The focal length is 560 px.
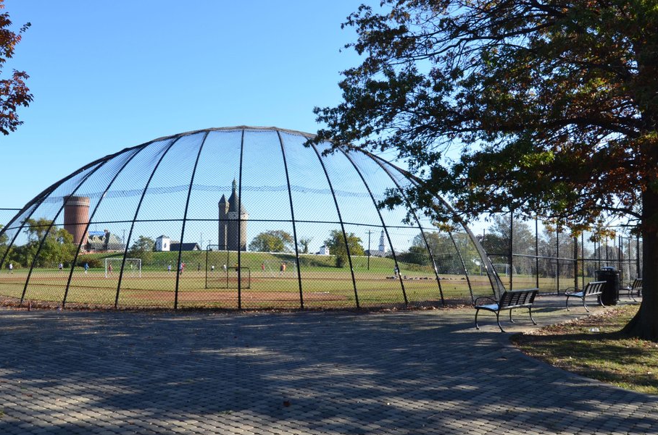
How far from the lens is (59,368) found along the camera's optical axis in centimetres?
737

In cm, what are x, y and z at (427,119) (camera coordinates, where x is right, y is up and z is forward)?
(195, 196, 1161)

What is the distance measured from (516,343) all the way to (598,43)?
5290 millimetres

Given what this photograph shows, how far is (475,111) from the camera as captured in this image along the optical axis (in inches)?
435

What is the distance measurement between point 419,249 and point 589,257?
19.9 meters

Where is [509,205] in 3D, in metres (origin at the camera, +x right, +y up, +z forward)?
(3.50, 0.22, 11.39)

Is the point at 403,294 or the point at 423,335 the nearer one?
the point at 423,335

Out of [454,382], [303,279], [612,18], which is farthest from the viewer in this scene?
[303,279]

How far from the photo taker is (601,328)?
13179 millimetres

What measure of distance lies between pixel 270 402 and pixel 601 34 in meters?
7.44

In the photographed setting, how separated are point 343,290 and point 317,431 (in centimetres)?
1634

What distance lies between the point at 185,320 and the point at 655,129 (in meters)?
10.1

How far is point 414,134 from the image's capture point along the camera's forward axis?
1191cm

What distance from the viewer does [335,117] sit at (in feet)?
41.1

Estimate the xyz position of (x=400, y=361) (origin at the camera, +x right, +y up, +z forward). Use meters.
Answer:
(1.08, -2.21, 8.61)

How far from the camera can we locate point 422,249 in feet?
58.1

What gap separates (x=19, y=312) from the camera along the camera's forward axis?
44.6 feet

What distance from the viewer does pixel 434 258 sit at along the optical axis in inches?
697

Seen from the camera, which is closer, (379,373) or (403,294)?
(379,373)

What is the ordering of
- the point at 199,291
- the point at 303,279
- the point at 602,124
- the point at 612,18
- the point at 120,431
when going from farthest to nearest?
1. the point at 199,291
2. the point at 303,279
3. the point at 602,124
4. the point at 612,18
5. the point at 120,431

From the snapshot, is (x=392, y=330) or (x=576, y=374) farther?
(x=392, y=330)

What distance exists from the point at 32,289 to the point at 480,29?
623 inches

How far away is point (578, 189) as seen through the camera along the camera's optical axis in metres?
11.2
